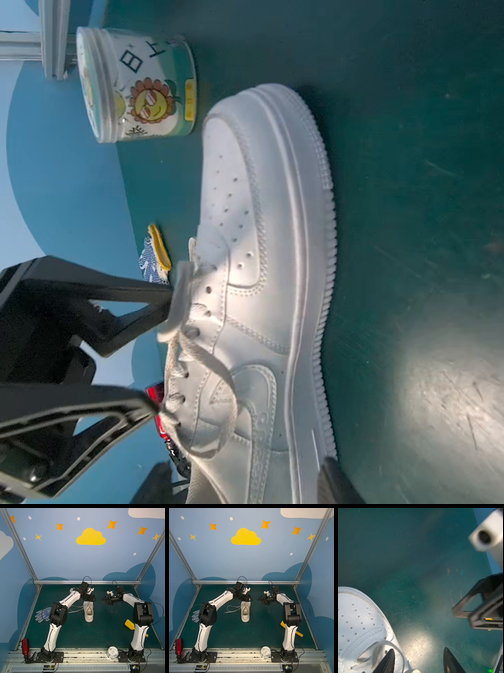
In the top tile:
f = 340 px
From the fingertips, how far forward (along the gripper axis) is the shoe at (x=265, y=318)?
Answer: About 9.5 cm, forward only.
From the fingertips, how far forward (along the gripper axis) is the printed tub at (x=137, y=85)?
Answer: About 25.3 cm, forward only.
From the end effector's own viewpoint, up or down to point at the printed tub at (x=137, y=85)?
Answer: In the picture, up.
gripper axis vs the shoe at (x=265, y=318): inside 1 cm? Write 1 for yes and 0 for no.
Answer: 0
